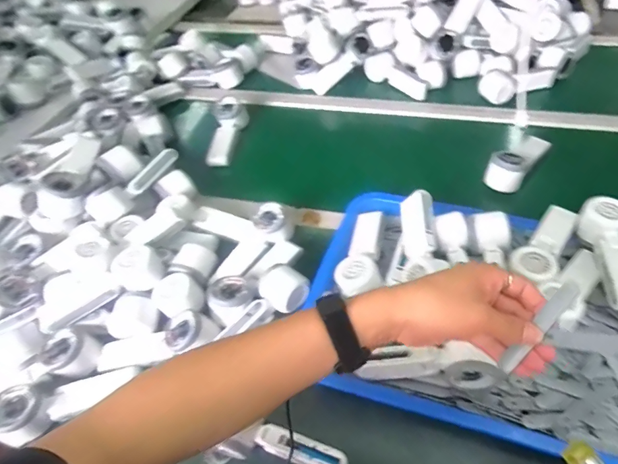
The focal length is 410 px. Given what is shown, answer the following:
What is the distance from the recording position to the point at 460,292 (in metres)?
0.33

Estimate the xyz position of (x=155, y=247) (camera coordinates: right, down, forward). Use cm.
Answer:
(-24.2, 2.6, 69.8)

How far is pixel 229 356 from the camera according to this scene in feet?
1.08

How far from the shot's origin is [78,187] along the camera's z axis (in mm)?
747

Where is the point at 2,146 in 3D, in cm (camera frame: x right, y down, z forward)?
(-70.7, -19.8, 106.8)

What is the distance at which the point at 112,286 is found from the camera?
2.166 ft

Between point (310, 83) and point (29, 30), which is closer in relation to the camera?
point (310, 83)

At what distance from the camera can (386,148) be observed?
1.39m

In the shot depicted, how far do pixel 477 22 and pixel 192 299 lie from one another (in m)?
0.87

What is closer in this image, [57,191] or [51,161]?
[57,191]

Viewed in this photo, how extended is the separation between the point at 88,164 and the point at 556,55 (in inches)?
40.63

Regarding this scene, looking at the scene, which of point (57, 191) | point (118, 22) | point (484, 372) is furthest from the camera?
point (118, 22)

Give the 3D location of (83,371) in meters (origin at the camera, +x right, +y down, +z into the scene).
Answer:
(-0.312, 0.197, 0.615)

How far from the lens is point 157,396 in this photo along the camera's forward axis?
12.43 inches

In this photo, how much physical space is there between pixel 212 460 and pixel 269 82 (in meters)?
0.86

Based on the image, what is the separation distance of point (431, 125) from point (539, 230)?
86.9 centimetres

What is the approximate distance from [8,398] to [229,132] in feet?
2.08

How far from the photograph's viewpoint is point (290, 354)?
340 millimetres

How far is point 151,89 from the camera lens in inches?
45.81

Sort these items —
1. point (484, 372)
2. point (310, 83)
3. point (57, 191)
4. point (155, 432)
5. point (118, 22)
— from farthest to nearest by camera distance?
point (118, 22) > point (310, 83) > point (57, 191) > point (484, 372) > point (155, 432)

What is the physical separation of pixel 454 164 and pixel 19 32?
1.48 meters

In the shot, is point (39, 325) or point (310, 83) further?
point (310, 83)

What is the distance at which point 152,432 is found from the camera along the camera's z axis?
31.4 cm
